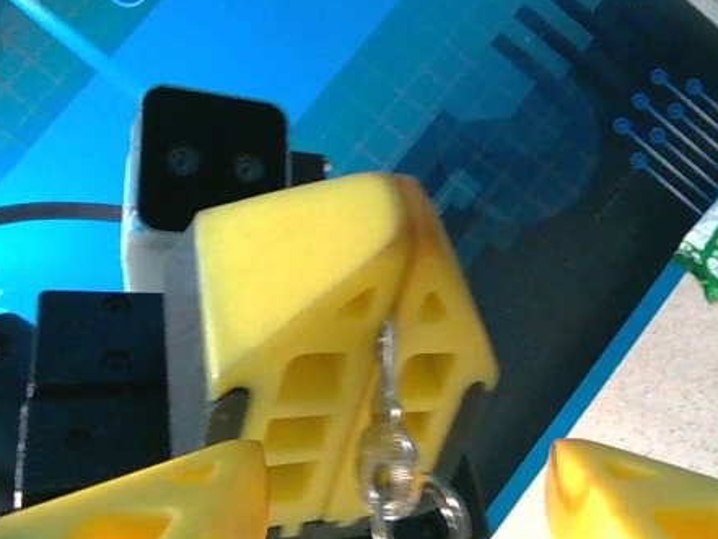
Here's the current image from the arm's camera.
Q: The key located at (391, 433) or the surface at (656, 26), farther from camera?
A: the surface at (656, 26)
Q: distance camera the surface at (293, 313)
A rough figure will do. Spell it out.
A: nine centimetres
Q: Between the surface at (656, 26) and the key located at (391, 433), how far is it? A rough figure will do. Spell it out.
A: seventy-four centimetres
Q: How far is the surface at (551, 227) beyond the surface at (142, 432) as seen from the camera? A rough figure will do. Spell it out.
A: fifty-five centimetres
